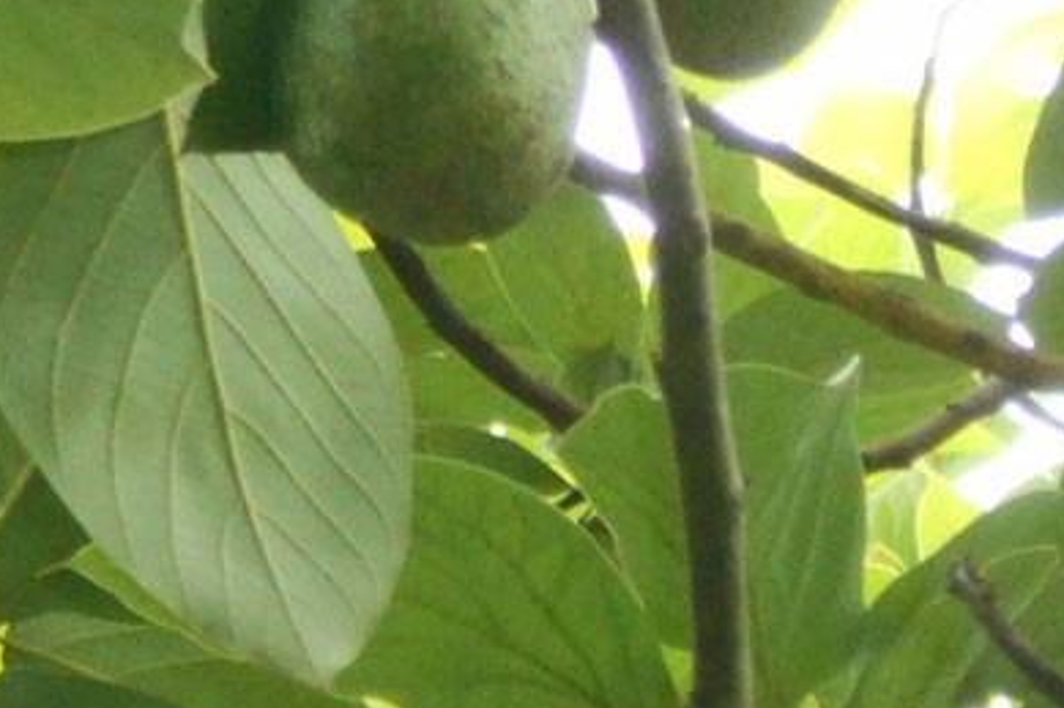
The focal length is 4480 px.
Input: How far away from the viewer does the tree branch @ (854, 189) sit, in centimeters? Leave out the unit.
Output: 132.1
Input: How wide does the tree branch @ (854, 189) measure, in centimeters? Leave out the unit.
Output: 0.6
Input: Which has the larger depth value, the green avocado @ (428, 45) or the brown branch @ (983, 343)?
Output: brown branch
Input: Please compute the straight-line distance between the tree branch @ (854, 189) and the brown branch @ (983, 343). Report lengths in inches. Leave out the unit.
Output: 8.3
